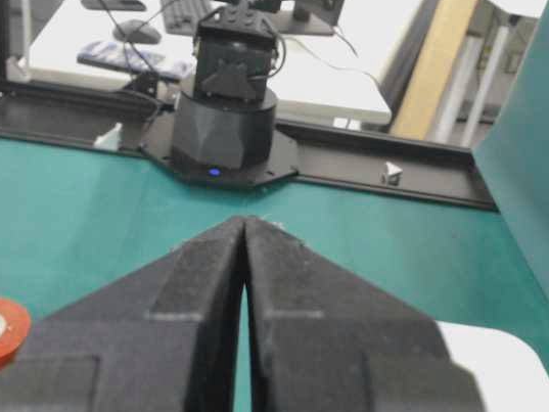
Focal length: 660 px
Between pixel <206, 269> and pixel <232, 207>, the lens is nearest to pixel <206, 269>.
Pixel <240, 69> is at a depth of 70.9 cm.
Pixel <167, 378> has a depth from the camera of 7.7 cm.
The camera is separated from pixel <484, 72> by 264.7 cm.
